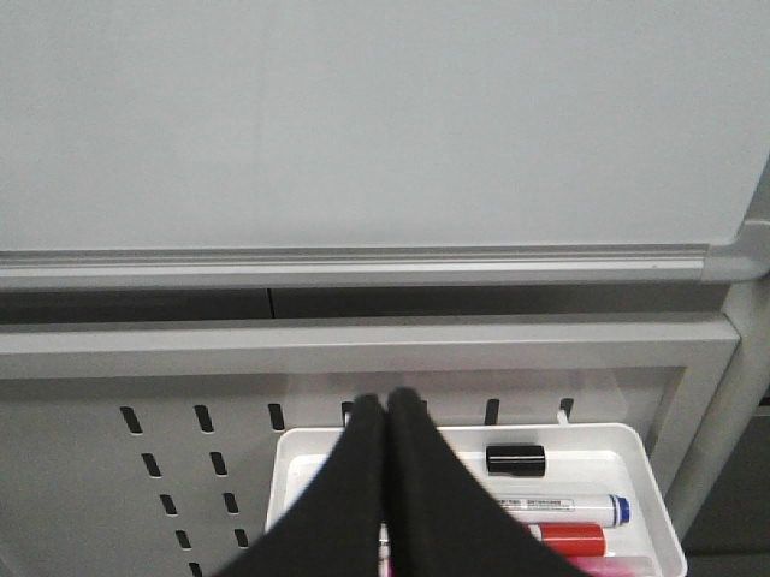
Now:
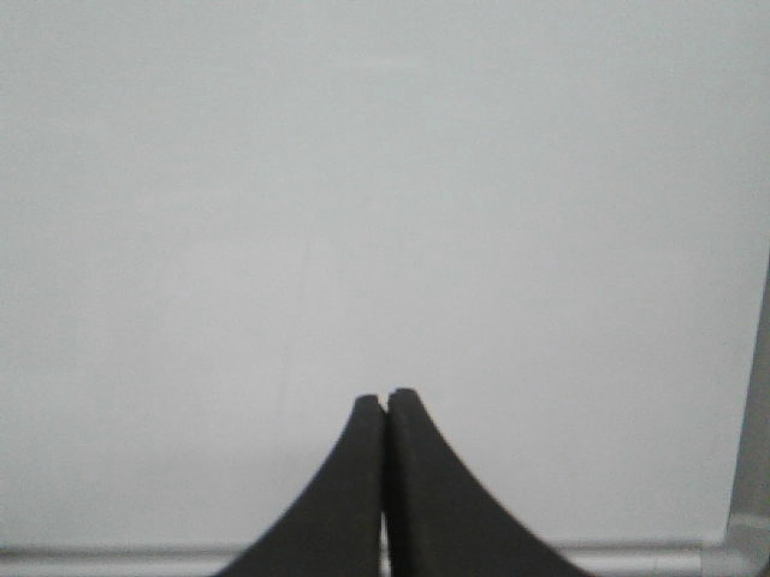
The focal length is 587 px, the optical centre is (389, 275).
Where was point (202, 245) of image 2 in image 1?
out of view
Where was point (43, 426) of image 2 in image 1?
out of view
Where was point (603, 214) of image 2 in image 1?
out of view
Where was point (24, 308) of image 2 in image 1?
out of view
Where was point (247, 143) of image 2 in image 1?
out of view
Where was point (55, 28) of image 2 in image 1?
out of view
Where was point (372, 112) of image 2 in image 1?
out of view
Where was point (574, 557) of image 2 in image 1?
[571, 260]
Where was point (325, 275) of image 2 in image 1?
out of view
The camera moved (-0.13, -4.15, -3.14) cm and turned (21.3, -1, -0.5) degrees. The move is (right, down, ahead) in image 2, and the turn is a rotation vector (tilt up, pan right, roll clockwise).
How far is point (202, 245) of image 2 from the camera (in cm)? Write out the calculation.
In image 1: out of view, so can't triangulate
Depth ≈ 23.6 cm
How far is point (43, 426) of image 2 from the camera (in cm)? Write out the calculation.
In image 1: out of view, so can't triangulate
Depth ≈ 26.1 cm
